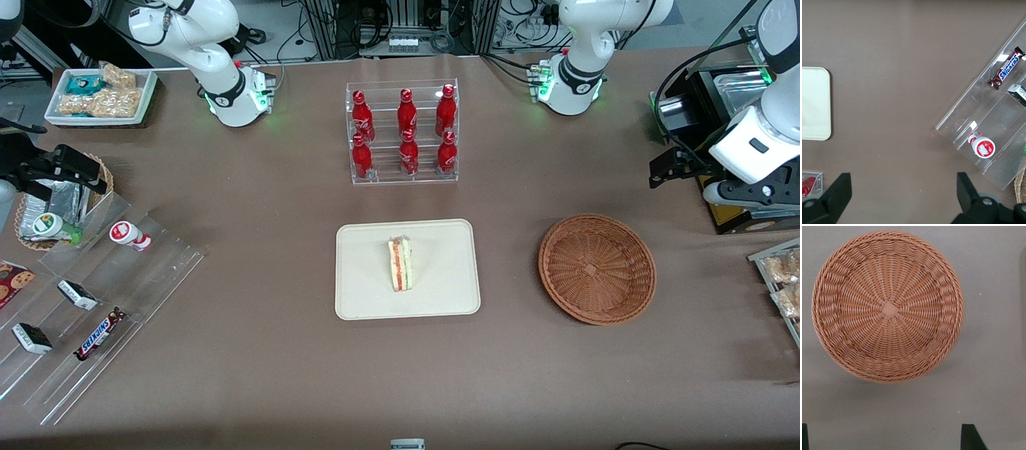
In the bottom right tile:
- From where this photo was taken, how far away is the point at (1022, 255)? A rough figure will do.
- 22 inches
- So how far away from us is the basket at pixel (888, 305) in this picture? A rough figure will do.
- 21 inches
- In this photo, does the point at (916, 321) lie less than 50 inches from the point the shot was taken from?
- Yes
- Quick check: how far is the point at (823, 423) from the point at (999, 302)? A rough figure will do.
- 19 inches
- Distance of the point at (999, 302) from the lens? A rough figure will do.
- 23 inches
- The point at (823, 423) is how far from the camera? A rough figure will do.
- 24 inches
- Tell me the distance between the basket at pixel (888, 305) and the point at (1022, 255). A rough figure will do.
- 12 inches
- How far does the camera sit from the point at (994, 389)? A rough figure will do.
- 24 inches
